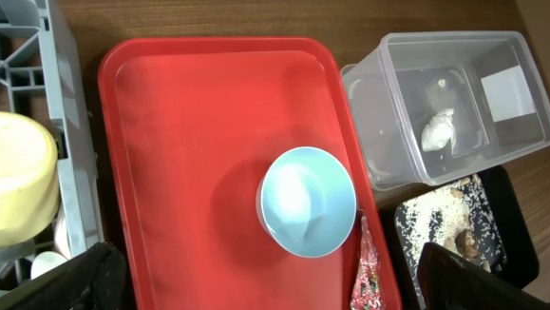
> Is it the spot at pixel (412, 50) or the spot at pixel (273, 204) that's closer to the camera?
spot at pixel (273, 204)
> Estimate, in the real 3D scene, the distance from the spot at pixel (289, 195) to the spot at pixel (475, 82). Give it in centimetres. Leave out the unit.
43.3
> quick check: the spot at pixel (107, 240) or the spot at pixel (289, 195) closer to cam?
spot at pixel (107, 240)
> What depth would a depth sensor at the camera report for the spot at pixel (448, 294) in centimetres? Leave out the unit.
8.0
